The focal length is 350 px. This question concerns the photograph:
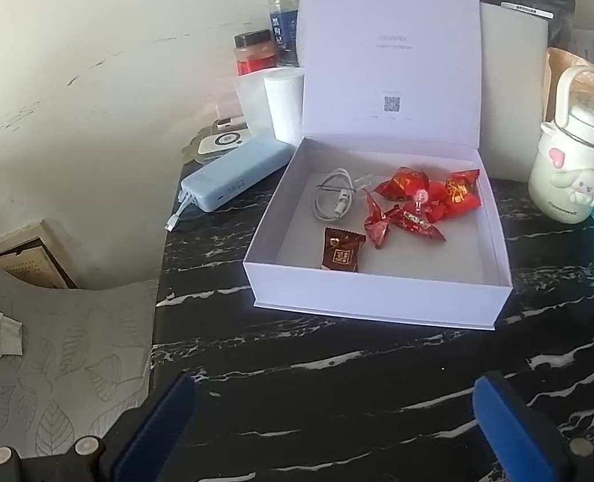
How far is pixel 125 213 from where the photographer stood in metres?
0.737

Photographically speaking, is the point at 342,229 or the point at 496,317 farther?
the point at 342,229

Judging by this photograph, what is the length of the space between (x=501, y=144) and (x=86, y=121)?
72.4cm

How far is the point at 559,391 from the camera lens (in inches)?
8.45

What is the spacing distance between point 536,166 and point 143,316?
2.490ft

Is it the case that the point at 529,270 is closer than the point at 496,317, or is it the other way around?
the point at 496,317

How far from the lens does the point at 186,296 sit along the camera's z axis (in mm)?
351

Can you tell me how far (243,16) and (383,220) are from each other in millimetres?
438

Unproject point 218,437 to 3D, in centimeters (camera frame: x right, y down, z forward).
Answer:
(-6.6, 15.3, 24.1)

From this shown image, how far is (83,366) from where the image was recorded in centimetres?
61.4

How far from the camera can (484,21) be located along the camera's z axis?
34.0 centimetres

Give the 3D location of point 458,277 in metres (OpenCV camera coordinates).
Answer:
(0.158, 0.035, 0.318)

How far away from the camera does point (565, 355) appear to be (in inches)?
9.29

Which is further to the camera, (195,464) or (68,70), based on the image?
(68,70)

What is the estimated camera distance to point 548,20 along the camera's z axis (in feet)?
1.057

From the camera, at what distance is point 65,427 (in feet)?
1.671

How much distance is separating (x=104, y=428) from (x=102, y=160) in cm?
52.7
